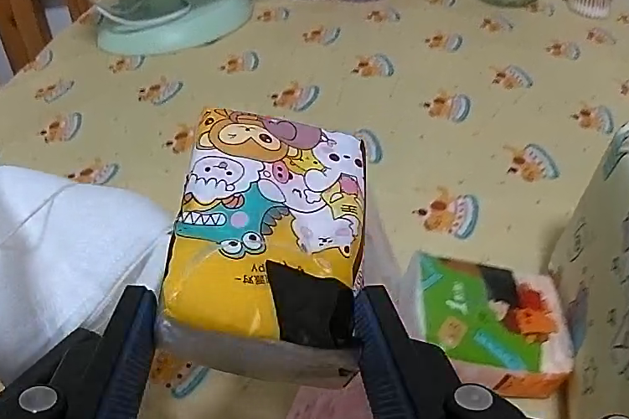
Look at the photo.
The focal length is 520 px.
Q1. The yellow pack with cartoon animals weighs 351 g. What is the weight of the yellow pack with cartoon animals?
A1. The yellow pack weighs 351 g.

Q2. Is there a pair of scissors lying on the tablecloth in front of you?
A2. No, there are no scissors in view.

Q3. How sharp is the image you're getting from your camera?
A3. Slightly soft and grainy

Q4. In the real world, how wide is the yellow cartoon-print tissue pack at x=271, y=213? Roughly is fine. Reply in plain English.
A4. roughly 5 cm

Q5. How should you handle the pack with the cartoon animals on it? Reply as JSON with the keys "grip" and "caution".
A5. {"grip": "hold it gently by its two sides", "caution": "avoid squeezing hard, as the soft wrapper could crush or tear"}

